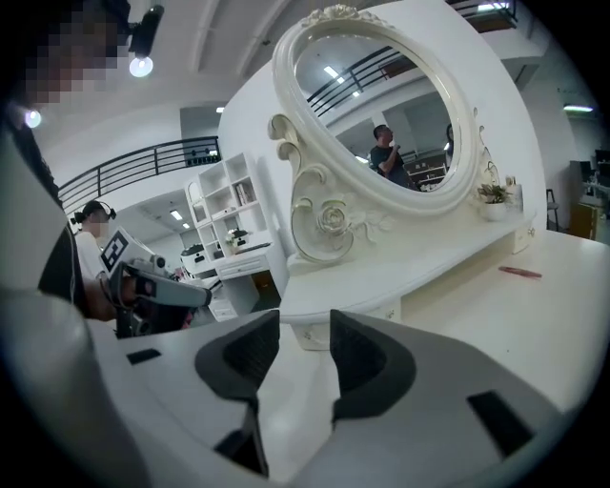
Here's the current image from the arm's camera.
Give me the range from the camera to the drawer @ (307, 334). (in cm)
18.4 cm
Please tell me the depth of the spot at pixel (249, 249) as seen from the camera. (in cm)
176.6 cm
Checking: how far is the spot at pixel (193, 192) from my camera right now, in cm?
157.4 cm
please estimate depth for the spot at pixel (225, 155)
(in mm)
2656 mm
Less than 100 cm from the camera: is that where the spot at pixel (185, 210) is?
no
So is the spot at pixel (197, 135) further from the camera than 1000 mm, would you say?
yes
